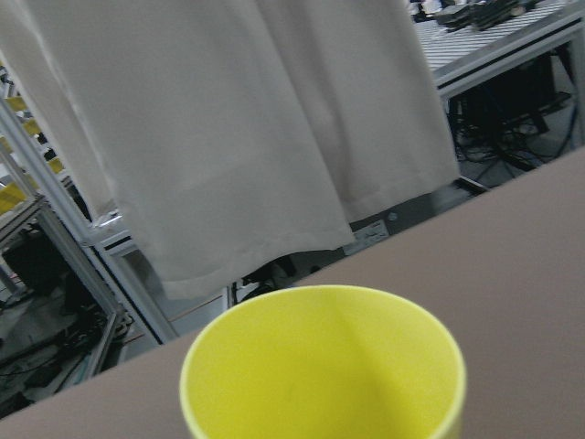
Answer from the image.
### What's the range from the camera to point x=260, y=143 (inches)? Round it.
33 in

### Please tell me whether point x=207, y=86 or point x=231, y=412 is farther from the camera.
Point x=207, y=86

### Let me know the depth of point x=214, y=268. [inches] Round it.
37 in

### Depth ordering question: point x=209, y=179 in front of point x=534, y=368 relative to the camera? Write 1 for yes and 0 for no.
0

### What's the distance from my viewpoint to point x=322, y=65 (inches)? Round it.
33 in

